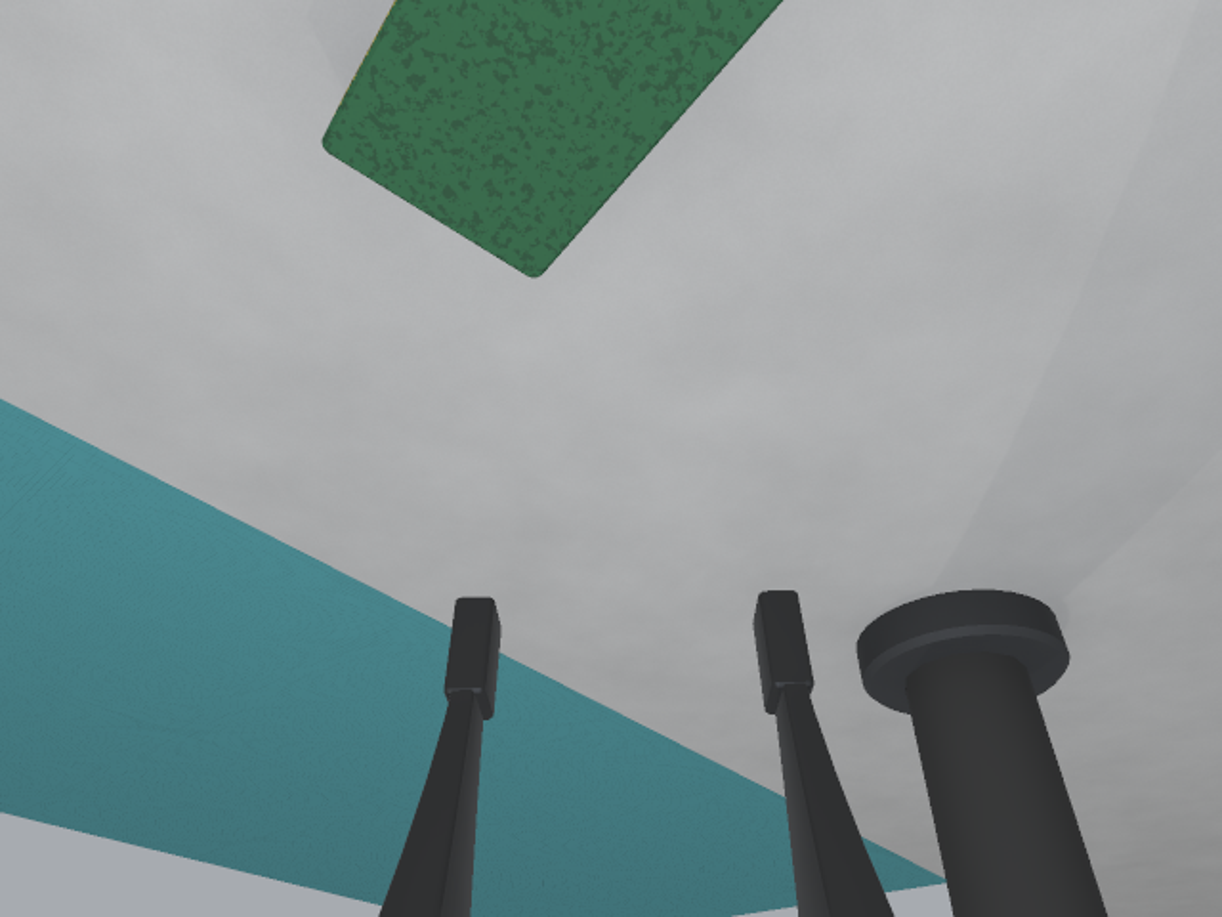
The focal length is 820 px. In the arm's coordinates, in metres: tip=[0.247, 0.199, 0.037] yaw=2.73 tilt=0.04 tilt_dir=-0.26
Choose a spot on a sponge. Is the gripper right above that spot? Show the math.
Sponge: at (527, 107)
Spot straight below the gripper: (633, 198)
Offset right in the image ≈ -0.021 m
Offset up in the image ≈ 0.036 m
Image right, in the arm's axes = (cos(yaw), sin(yaw)) = (cos(2.73), sin(2.73)) = (-0.916, 0.400)
Image up, in the arm's axes = (-sin(yaw), cos(yaw)) = (-0.400, -0.916)
Move = offset right × image right + offset up × image up = -0.021 × (-0.916, 0.400) + 0.036 × (-0.400, -0.916) = (0.005, -0.041) m
New position = tip + move = (0.247, 0.199) + (0.005, -0.041) = (0.252, 0.158) m
Distance to move = √(0.005² + (-0.041)²) = 0.041 m
Lined up (within 0.02 m)? 0.041 ≥ 0.02, so no
